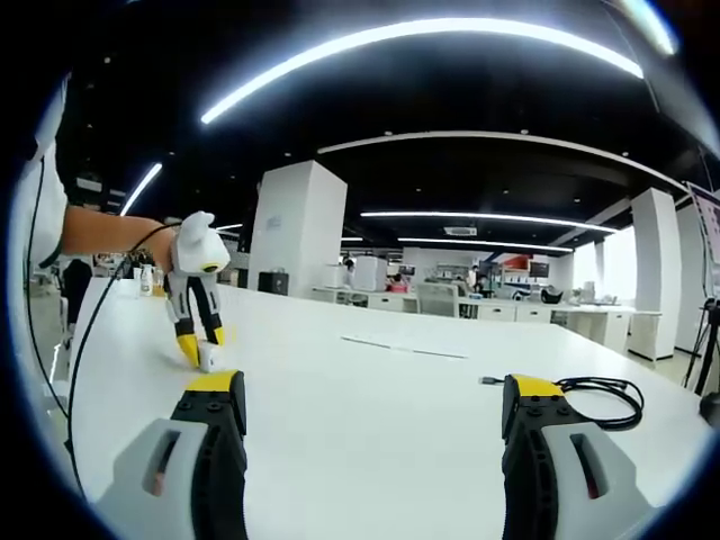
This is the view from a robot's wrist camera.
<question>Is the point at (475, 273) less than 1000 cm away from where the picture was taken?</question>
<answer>yes</answer>
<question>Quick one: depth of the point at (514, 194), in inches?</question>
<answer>146.8</answer>
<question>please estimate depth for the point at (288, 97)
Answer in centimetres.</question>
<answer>196.5</answer>
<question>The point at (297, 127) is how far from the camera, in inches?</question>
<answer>100.5</answer>
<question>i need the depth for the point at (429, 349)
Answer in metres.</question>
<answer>0.520</answer>
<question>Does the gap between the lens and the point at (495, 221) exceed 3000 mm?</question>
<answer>yes</answer>
